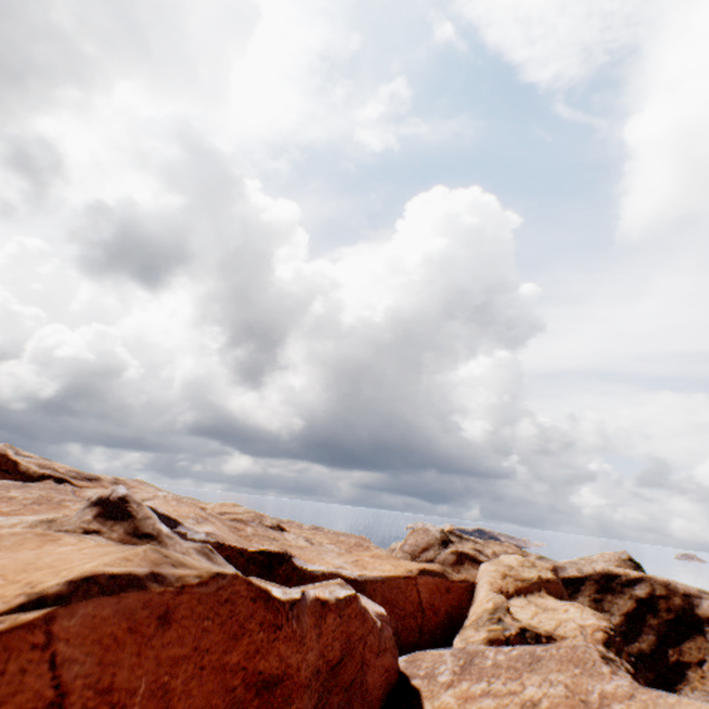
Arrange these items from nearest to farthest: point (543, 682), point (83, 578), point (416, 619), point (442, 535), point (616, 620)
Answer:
point (83, 578) → point (543, 682) → point (416, 619) → point (616, 620) → point (442, 535)

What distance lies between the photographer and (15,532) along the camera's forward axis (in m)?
12.5

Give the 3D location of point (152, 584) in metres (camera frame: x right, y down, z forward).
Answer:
(-4.42, 5.00, 9.95)

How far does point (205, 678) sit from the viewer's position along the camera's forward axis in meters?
10.7

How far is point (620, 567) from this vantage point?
48339 mm

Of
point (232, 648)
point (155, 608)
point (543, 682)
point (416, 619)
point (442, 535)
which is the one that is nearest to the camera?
point (155, 608)

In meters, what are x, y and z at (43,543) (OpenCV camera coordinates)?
(-8.46, 5.15, 12.15)

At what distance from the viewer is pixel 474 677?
73.3ft

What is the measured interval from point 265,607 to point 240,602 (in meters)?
1.24

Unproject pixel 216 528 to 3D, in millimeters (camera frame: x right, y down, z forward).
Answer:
(-10945, 13586, 36153)

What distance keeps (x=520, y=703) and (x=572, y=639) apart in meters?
14.7

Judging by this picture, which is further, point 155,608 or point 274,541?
point 274,541

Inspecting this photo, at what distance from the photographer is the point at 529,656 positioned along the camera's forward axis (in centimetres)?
2263

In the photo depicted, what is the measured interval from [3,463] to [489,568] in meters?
47.4

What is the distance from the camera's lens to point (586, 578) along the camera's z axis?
45.6m

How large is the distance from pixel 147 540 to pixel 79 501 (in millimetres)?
10407

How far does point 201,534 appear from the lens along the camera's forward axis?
33231mm

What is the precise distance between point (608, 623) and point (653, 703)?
1744 centimetres

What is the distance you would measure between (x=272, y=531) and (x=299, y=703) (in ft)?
106

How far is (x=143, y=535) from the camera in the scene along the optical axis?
24388mm

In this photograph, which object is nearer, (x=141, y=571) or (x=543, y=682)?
(x=141, y=571)

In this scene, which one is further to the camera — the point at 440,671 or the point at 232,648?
the point at 440,671

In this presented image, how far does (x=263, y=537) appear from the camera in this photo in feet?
142
